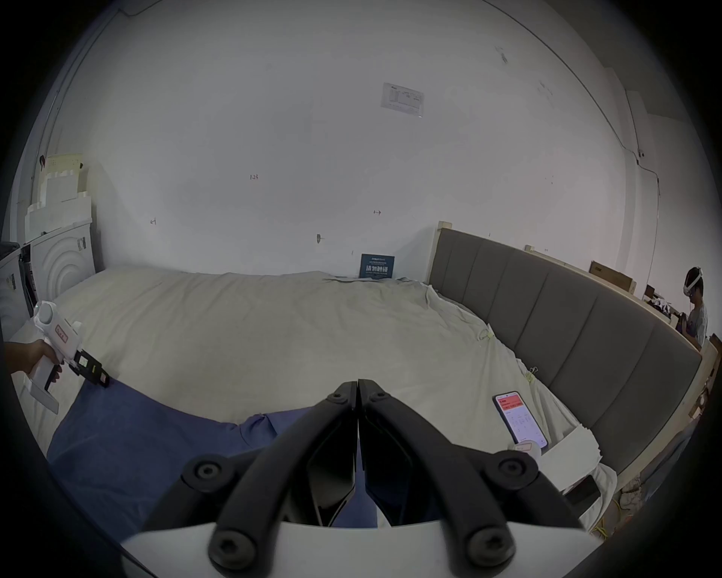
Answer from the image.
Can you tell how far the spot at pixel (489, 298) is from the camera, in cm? That's 61.9 centimeters.
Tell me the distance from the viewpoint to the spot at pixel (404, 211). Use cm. 101.7 centimeters, roughly.
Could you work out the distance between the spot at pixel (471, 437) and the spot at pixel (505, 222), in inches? Somewhere around 51.8 inches.
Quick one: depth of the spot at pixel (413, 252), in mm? Roughly 1107 millimeters from the viewpoint.
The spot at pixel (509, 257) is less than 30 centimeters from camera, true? no
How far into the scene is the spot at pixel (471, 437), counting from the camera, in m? The depth is 0.288 meters.
